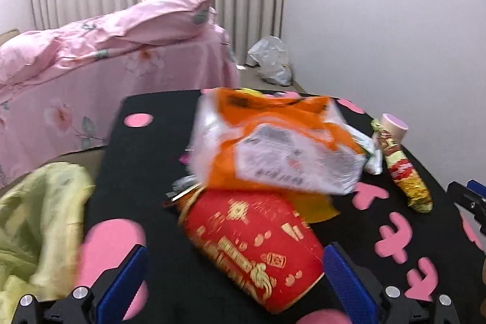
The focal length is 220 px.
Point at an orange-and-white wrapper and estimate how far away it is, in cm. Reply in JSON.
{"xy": [272, 145], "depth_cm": 14.4}
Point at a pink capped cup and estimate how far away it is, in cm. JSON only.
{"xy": [393, 125], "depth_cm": 26.4}
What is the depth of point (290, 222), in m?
0.122
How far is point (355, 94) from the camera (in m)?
0.970
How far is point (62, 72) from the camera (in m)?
0.383
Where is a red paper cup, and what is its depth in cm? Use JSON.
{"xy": [254, 245], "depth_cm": 11.7}
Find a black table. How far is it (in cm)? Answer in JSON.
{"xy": [150, 181], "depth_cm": 21.2}
